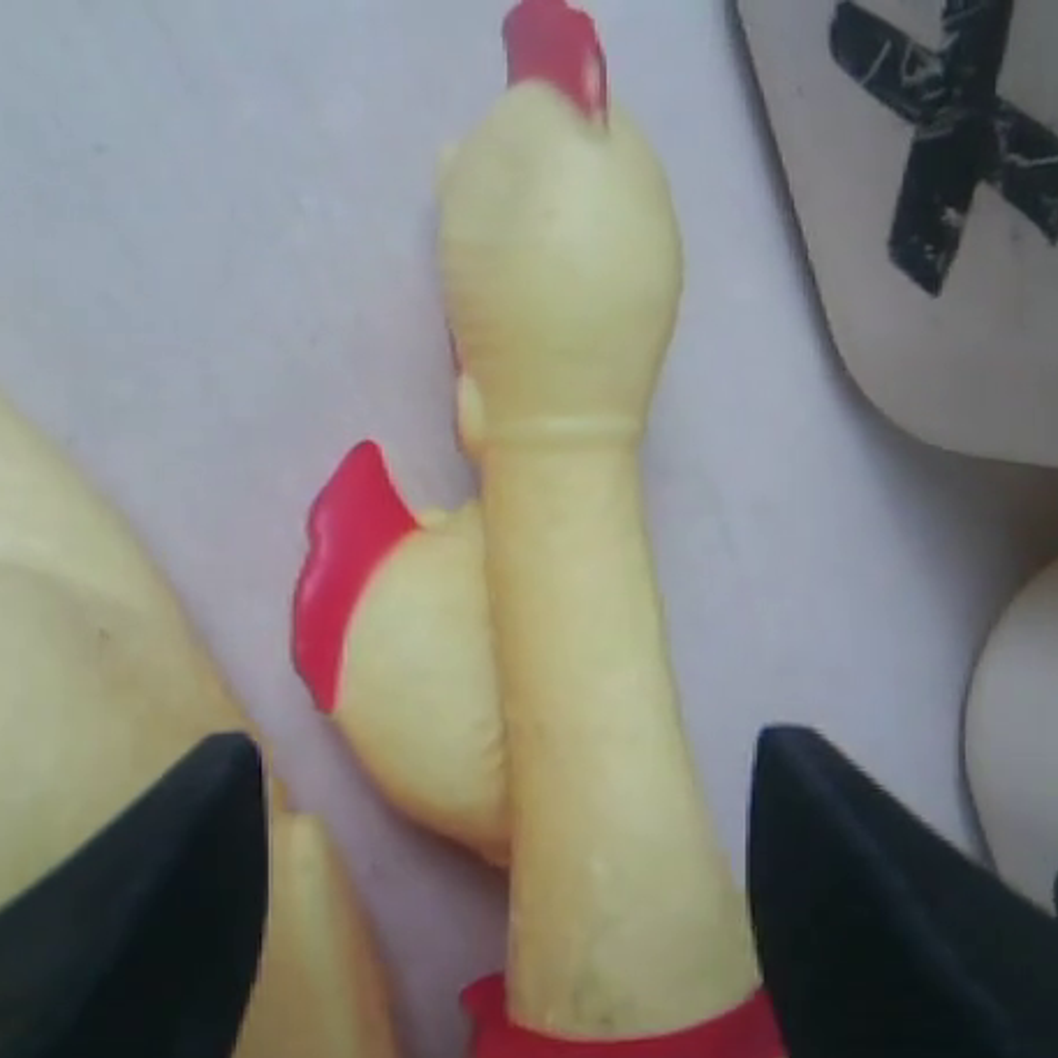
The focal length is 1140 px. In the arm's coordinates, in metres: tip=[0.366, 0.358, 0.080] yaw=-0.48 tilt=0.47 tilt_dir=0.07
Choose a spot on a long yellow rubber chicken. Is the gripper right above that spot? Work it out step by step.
Long yellow rubber chicken: at (480, 642)
Spot straight below the gripper: (326, 654)
Gap right in the image ≈ 0.022 m
Gap up in the image ≈ 0.003 m
Image right, in the arm's axes = (cos(yaw), sin(yaw)) = (cos(-0.48), sin(-0.48)) = (0.887, -0.462)
Image up, in the arm's axes = (-sin(yaw), cos(yaw)) = (0.462, 0.887)
Move = gap right × image right + gap up × image up = 0.022 × (0.887, -0.462) + 0.003 × (0.462, 0.887) = (0.021, -0.008) m
Goal = tip + move = (0.366, 0.358) + (0.021, -0.008) = (0.387, 0.350) m
Length of the move = √(0.021² + (-0.008)²) = 0.022 m
Lined up (within 0.02 m)? 0.022 ≥ 0.02, so no
